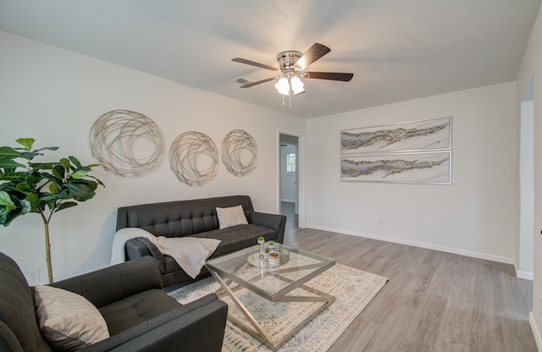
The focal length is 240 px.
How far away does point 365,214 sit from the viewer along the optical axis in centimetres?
468

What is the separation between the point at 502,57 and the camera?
8.38ft

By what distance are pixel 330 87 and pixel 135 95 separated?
8.43 feet

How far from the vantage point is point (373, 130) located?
178 inches

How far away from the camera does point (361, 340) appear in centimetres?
187

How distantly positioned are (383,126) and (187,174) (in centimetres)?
349

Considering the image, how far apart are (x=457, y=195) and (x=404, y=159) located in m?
0.93

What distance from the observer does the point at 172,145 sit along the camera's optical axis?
333 cm

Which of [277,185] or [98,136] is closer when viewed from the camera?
[98,136]

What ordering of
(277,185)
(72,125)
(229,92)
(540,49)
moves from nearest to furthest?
(540,49), (72,125), (229,92), (277,185)

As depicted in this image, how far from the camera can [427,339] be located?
188cm

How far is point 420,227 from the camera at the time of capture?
13.3ft

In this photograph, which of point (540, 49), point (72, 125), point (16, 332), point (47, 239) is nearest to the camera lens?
point (16, 332)

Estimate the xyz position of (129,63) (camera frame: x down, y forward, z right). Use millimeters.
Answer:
(-1291, 2799, -1632)

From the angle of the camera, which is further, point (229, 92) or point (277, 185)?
point (277, 185)

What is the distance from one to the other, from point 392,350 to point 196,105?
355 cm

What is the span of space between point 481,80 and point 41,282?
558cm

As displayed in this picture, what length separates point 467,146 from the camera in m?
3.63

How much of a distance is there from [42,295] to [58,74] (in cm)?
230

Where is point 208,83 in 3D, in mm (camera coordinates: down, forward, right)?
(-1284, 3369, -862)

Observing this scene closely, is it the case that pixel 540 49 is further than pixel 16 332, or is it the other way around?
pixel 540 49

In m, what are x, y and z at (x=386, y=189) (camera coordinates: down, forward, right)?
(0.25, 4.41, 2.10)

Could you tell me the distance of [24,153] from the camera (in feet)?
6.45
